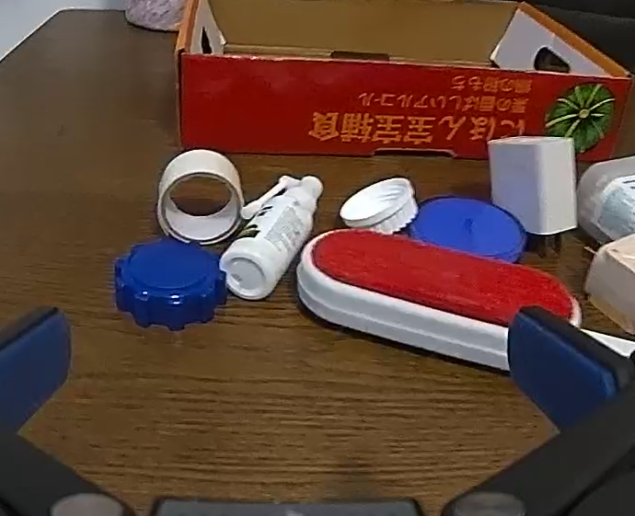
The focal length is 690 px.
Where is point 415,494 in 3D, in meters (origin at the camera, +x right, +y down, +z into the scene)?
(0.036, 0.089, 0.243)

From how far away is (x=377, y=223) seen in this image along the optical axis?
0.364m

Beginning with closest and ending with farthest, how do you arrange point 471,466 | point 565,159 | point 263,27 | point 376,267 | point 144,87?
point 471,466 < point 376,267 < point 565,159 < point 144,87 < point 263,27

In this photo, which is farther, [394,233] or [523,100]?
[523,100]

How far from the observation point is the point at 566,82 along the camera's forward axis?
1.485 feet

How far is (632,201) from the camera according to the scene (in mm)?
360

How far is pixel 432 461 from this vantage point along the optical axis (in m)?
0.258

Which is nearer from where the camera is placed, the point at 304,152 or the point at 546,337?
the point at 546,337

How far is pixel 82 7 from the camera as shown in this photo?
2.556ft

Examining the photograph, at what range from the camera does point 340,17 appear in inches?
24.90

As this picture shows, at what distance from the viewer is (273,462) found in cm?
25.2

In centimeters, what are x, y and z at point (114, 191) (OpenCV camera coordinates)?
(-12.4, -3.8, 40.5)

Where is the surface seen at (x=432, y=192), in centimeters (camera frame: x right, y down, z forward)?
(7.4, -4.1, 43.8)

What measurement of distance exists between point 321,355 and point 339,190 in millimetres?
154

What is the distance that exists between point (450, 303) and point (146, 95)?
34.8cm

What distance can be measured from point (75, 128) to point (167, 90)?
100 millimetres

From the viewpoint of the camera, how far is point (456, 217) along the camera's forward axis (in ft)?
1.248

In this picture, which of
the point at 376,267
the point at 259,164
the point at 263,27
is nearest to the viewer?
the point at 376,267

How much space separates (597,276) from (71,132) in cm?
36.3

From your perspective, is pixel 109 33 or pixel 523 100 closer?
pixel 523 100

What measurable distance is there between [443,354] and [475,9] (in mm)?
451

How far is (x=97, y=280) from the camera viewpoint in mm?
332

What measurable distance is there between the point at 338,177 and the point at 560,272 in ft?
0.512
